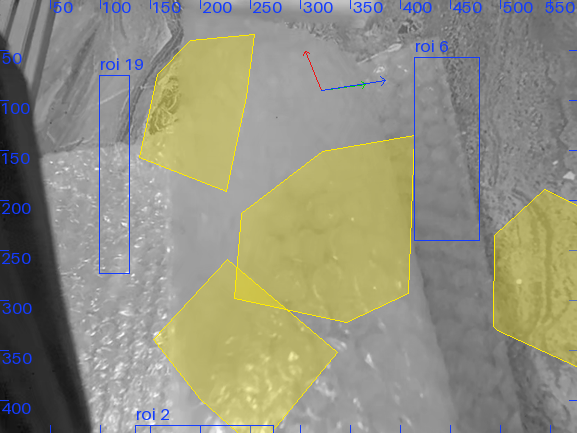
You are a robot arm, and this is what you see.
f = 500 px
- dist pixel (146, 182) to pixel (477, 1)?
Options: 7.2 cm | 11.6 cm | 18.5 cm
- 18.5 cm
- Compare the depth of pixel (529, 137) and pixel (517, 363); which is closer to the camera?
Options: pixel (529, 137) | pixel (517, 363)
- pixel (517, 363)
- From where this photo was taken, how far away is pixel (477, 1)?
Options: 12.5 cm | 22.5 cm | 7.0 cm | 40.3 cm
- 22.5 cm
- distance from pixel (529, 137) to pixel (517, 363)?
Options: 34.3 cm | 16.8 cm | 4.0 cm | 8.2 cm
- 8.2 cm
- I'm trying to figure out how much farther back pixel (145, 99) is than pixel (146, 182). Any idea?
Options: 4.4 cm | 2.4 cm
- 4.4 cm
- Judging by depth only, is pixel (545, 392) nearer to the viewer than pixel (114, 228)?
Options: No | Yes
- Yes
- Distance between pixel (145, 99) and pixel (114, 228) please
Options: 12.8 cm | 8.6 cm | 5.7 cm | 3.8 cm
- 8.6 cm
